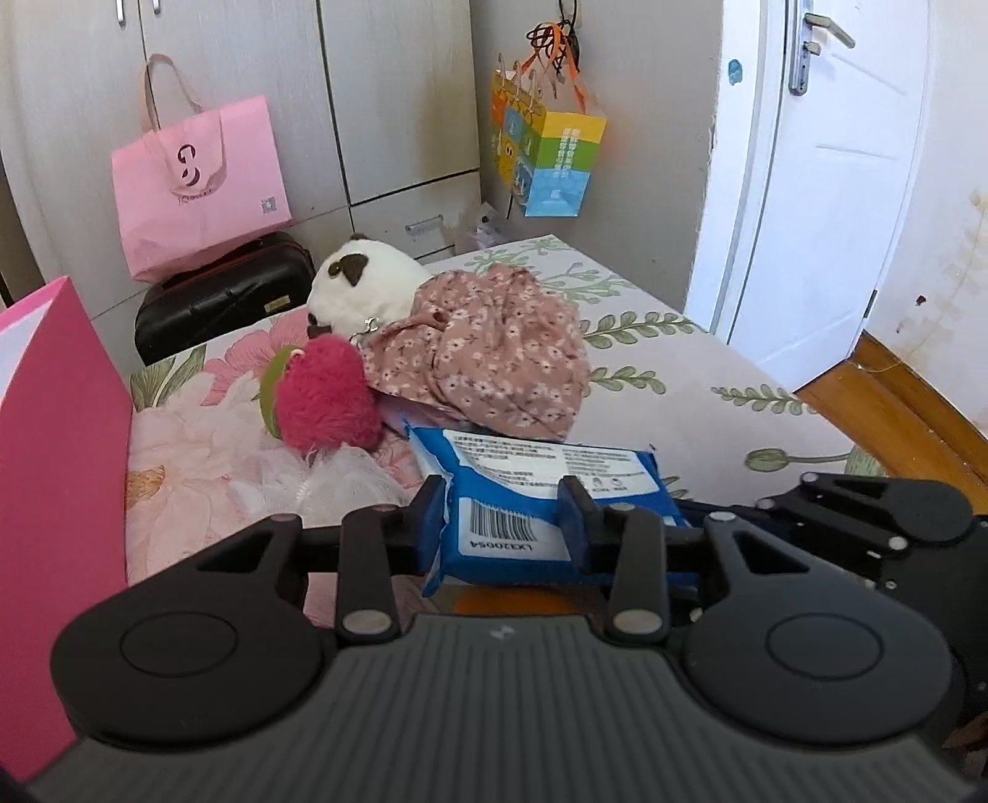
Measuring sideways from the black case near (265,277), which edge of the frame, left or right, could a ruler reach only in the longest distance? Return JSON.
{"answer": "right"}
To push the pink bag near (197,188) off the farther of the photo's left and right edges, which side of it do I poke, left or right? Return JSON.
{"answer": "left"}
